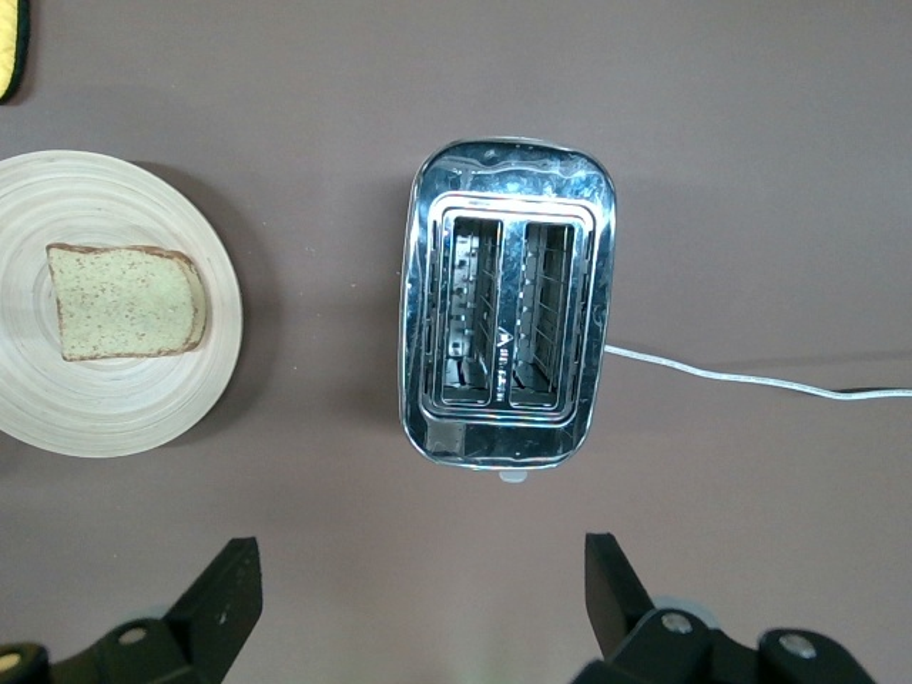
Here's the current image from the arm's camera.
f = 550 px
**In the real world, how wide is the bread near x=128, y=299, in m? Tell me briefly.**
The bread near x=128, y=299 is approximately 0.149 meters in width.

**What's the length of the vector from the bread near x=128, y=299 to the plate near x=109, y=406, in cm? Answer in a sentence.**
The actual distance between the bread near x=128, y=299 and the plate near x=109, y=406 is close to 11.9 centimeters.

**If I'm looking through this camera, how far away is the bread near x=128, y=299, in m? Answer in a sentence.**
In camera coordinates, the bread near x=128, y=299 has a depth of 0.548 meters.

